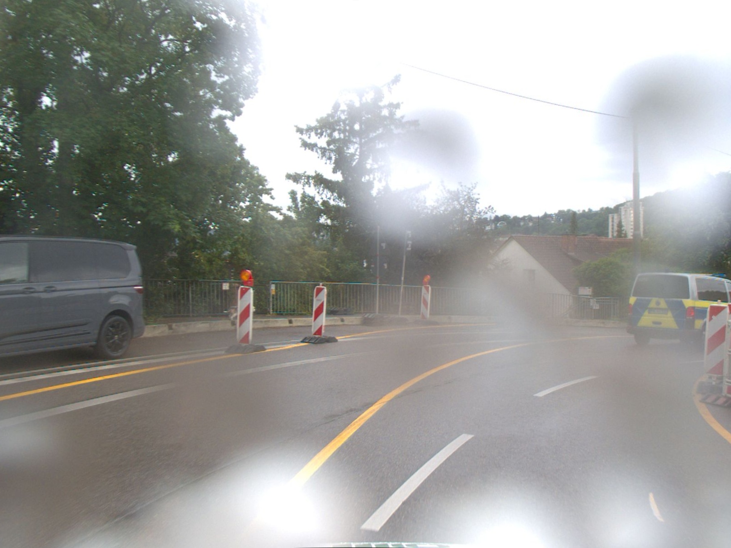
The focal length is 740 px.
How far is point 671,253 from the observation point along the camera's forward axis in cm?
3693

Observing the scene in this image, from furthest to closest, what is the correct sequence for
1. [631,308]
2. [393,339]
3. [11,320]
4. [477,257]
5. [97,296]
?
1. [477,257]
2. [631,308]
3. [393,339]
4. [97,296]
5. [11,320]

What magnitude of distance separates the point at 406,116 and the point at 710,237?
15.8 meters

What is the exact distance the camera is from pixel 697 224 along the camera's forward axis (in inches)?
1566

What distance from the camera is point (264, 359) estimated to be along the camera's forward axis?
12879 millimetres

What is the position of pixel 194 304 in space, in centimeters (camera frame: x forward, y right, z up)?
(2017, -468, -79)

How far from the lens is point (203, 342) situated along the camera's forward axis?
601 inches

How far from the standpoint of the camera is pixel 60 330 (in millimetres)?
11044

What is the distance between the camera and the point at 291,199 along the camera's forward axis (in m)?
31.0

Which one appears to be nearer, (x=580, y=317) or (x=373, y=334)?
(x=373, y=334)

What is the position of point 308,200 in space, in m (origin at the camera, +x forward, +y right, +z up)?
(31.07, -2.41, 2.94)

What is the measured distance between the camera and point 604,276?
33098 mm

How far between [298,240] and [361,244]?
354 centimetres

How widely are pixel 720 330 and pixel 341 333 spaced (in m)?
9.29

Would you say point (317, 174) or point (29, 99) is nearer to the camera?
point (29, 99)

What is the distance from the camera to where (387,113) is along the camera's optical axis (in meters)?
36.5

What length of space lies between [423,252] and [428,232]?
744 millimetres

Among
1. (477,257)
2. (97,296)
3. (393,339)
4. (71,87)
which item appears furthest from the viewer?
(477,257)

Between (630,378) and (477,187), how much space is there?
58.1 ft

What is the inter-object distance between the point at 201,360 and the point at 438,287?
16.5 m

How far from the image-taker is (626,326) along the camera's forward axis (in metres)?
19.9

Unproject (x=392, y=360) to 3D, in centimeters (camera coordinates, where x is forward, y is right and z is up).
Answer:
(1357, 49, -151)

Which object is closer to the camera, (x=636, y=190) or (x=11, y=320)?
(x=11, y=320)
